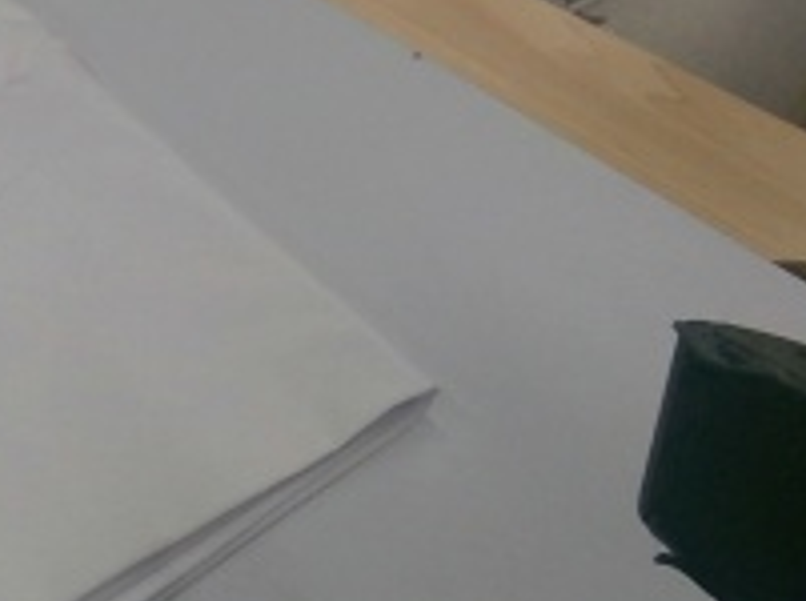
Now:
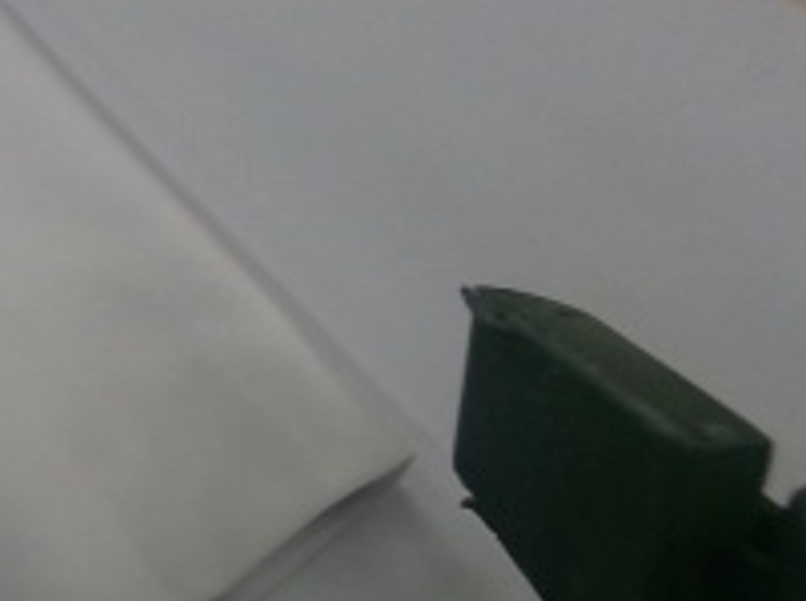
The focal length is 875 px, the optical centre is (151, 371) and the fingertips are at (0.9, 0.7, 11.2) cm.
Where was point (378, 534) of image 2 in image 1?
[418, 441]
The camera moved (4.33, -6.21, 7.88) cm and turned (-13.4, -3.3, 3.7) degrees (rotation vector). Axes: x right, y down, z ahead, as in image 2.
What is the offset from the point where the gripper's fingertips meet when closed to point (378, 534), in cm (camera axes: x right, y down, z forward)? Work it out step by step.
Same point in image 1: (418, 441)
Lens distortion: small
With the camera's turn undone = (418, 441) rotated by (13.4, 3.3, -3.7) degrees = (475, 215)
Disparity in y = 215 − 534 = -319 px
Pixels from centre = 215 − 371 = -156 px
Depth = (focal length × move down − pixels from centre × move ahead) / disparity = (875 × (-6.21) − (-156) × 7.88) / (-319) = (-5433.75 − (-1229.28)) / (-319) = -4204.47 / (-319) = 13.2 cm
Right of the camera = (x − centre x) × depth / focal length = (378 − 151) × 13.2 / 875 = 3.4 cm
Down from the camera = (y − centre y) × depth / focal length = (534 − 371) × 13.2 / 875 = 2.5 cm
From the fingertips = (right, down, depth) − fingertips = (3.4, 2.5, 13.2) − (0.9, 0.7, 11.2) = (2.5, 1.8, 2.0) cm
Would the fingertips close on that exact spot? no
